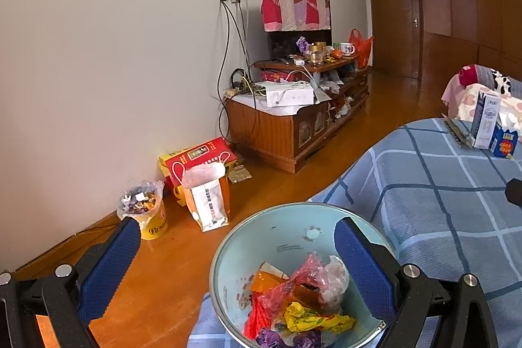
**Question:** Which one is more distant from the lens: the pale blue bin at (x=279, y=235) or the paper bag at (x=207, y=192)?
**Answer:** Farther: the paper bag

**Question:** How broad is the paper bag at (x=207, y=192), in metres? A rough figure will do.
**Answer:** Somewhere near 0.19 metres.

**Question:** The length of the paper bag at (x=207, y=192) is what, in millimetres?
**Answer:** Estimated 300 millimetres.

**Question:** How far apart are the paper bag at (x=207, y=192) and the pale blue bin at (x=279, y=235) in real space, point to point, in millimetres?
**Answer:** The distance is about 680 millimetres.

